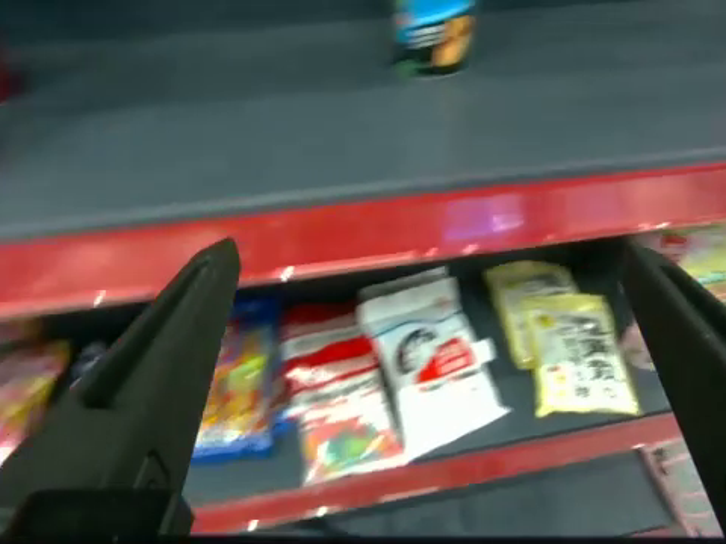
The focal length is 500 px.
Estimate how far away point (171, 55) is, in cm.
45.0
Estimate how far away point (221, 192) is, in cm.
30.0
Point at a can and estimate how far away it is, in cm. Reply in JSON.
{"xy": [434, 21], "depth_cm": 37.4}
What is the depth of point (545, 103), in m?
0.376
